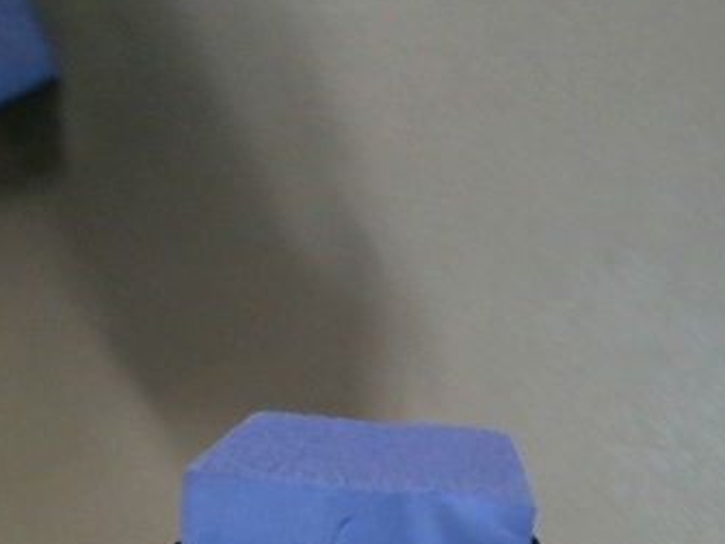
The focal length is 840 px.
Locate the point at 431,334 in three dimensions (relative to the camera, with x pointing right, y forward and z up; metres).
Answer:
(0.022, 0.263, -0.020)

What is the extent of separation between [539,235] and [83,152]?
14.5cm

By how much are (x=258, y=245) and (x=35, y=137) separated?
0.078 meters

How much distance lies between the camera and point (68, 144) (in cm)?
26.7

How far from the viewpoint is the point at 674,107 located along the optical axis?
250 mm

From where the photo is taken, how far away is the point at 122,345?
10.68 inches

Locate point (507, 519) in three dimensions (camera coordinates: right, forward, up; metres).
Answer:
(0.023, 0.131, -0.039)

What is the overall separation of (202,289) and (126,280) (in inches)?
0.96

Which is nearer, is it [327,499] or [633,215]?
[327,499]

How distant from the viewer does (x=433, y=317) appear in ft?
0.861

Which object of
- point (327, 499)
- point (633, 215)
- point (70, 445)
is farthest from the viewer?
point (70, 445)

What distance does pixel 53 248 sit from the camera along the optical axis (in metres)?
0.270

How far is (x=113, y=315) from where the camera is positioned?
0.887 feet

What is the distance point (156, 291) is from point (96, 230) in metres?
0.027

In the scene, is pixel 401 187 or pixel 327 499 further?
pixel 401 187

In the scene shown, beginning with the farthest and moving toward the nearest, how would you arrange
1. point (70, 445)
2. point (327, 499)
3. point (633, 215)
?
point (70, 445)
point (633, 215)
point (327, 499)

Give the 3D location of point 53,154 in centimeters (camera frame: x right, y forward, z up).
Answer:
(-9.7, 26.8, 3.7)

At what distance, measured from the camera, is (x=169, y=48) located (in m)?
0.261

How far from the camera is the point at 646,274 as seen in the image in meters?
0.256

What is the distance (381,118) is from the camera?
10.14 inches

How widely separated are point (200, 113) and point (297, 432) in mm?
137

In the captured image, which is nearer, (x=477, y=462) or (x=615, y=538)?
(x=477, y=462)

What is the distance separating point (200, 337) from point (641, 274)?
14.0cm
